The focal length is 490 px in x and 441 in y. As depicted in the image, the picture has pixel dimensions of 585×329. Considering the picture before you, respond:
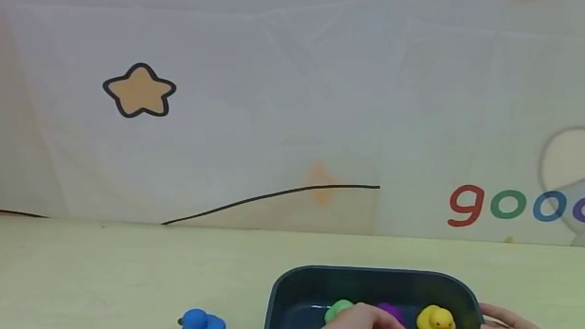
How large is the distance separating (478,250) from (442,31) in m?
0.38

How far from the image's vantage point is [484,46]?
0.63 m

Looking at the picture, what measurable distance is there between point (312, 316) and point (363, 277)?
0.274ft

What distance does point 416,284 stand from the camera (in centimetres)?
60.7

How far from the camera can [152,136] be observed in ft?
2.36

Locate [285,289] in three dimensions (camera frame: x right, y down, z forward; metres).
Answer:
(-0.008, 0.170, 0.595)

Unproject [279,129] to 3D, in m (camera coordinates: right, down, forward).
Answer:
(-0.017, -0.055, 0.703)

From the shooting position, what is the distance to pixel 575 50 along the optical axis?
0.61m

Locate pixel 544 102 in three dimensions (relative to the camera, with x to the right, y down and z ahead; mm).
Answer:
(355, -98, 650)

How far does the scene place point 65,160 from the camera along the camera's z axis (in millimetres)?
742

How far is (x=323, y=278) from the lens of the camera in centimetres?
63.1

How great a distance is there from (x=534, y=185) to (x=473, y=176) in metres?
0.10

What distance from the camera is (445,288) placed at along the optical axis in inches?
23.53

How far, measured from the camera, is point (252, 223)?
0.79 meters

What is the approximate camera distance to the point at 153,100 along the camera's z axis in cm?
67.7

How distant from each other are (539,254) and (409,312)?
27.5cm
